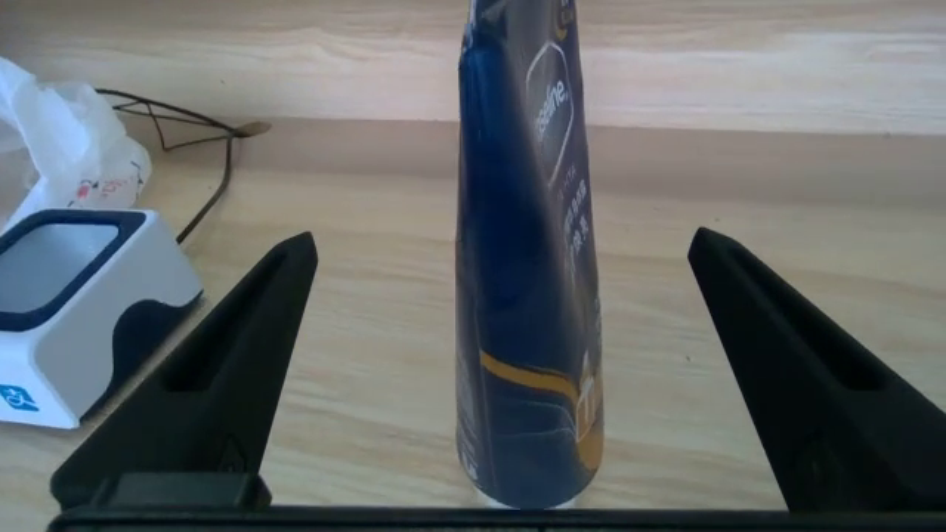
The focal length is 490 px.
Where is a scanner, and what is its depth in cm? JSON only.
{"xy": [67, 311], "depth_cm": 24.3}
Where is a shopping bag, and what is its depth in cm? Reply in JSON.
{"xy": [59, 133], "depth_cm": 40.5}
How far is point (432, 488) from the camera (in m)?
0.216
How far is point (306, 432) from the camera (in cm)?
24.4
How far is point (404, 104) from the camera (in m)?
0.545
